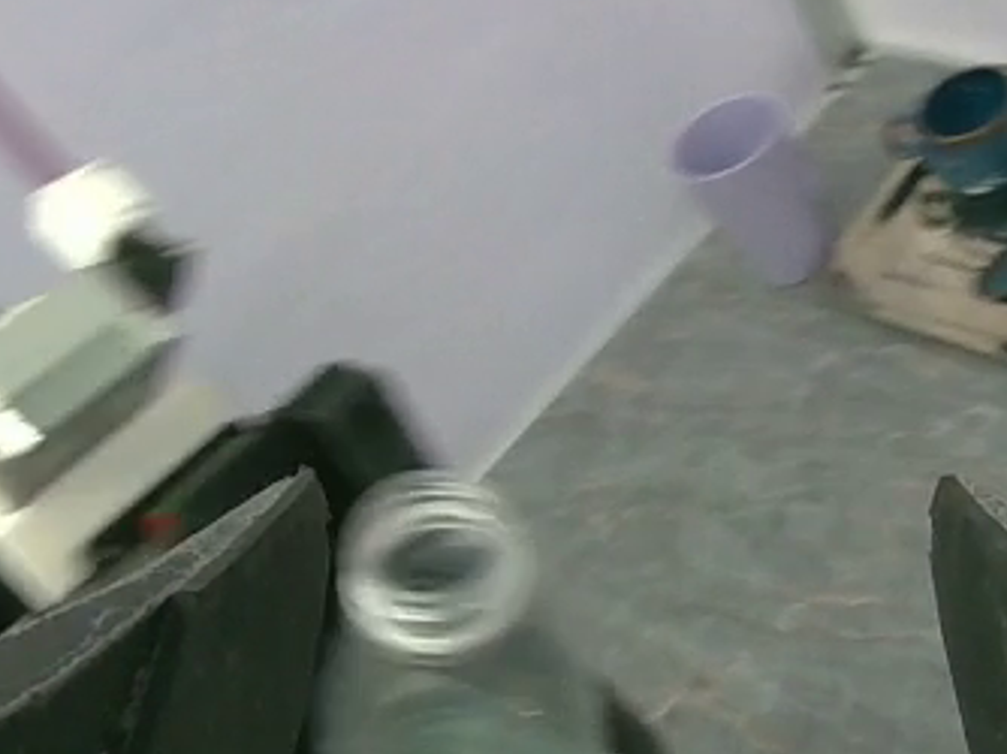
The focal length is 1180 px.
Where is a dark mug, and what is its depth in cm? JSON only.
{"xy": [969, 134], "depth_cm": 80.8}
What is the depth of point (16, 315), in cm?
23.4
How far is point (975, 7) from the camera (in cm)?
93.7
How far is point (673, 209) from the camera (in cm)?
103.9
